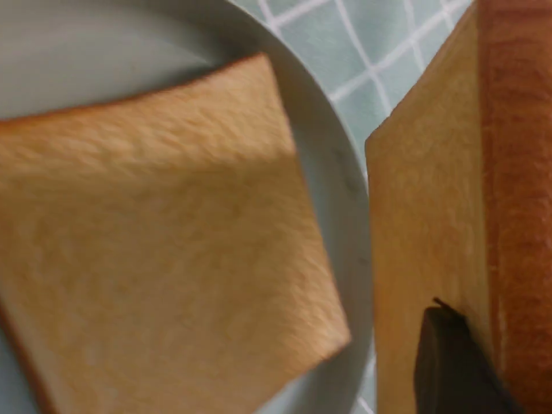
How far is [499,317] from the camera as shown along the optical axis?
0.088 metres

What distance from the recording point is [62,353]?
136 mm

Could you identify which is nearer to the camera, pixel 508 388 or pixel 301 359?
pixel 508 388

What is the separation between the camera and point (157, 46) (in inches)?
7.65

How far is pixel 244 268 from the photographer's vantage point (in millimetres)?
180

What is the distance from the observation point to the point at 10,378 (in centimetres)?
14.2

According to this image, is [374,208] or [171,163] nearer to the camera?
[171,163]

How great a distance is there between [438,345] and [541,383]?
18 millimetres

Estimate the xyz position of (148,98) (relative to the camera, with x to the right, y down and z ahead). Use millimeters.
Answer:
(-38, -32, 155)

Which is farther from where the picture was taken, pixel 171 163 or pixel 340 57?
pixel 340 57

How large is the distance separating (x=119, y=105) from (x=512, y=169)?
0.105m

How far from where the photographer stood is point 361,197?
224mm

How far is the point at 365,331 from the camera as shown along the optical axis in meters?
0.224

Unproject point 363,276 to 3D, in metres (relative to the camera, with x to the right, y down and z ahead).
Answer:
(0.038, 0.030, 0.226)

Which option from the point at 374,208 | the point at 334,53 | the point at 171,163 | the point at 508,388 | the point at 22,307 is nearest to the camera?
the point at 508,388

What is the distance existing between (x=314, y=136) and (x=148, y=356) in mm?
109

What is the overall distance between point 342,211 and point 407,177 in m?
0.078

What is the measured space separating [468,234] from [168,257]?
9.1 cm

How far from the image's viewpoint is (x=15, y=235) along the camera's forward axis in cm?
12.9

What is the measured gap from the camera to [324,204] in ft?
0.731

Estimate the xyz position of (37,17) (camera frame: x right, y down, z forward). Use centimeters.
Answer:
(-7.3, -5.8, 16.4)

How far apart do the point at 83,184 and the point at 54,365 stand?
47mm

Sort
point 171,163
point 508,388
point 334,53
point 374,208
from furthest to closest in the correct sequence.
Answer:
point 334,53 > point 374,208 > point 171,163 > point 508,388
